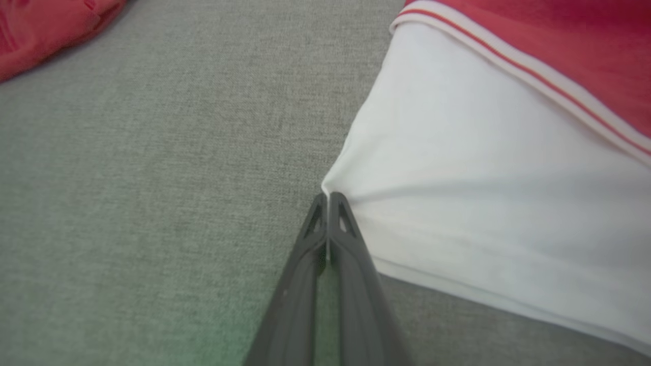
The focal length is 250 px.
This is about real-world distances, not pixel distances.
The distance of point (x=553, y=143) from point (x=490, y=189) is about 3.6 cm.
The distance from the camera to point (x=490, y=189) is 9.2 cm.
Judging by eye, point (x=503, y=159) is 9.5 cm from the camera.
